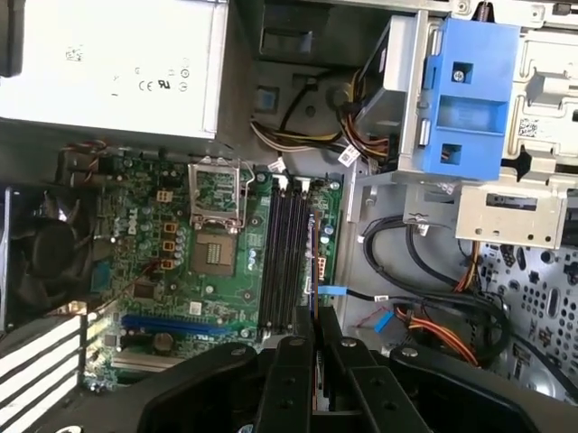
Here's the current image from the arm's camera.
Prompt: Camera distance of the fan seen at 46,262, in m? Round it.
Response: 0.25 m

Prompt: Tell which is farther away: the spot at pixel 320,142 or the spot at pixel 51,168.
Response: The spot at pixel 320,142

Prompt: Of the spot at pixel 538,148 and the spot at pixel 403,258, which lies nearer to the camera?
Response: The spot at pixel 538,148

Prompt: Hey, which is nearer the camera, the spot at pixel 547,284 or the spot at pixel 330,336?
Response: The spot at pixel 330,336

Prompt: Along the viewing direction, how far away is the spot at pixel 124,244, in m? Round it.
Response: 0.35 m

